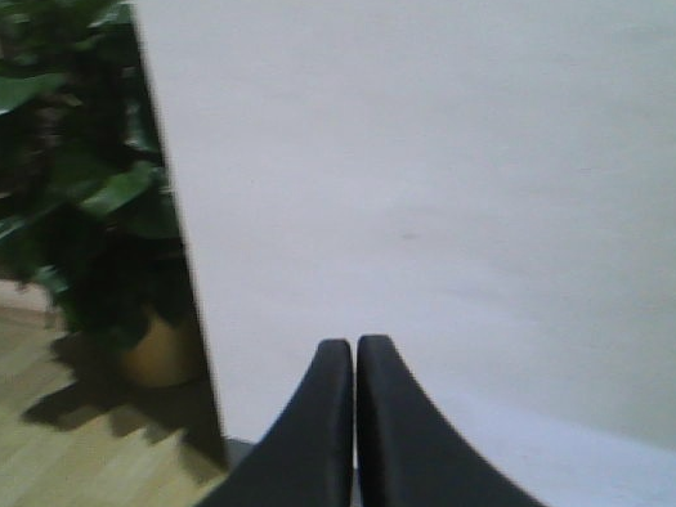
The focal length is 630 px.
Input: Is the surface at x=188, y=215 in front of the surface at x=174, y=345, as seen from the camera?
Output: yes
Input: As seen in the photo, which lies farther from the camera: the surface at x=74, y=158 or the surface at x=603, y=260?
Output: the surface at x=74, y=158
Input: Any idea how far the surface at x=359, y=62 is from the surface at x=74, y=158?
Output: 63.7 centimetres
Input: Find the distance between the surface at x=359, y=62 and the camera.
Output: 90.7 centimetres
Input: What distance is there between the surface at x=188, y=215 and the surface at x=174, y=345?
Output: 61.1 centimetres
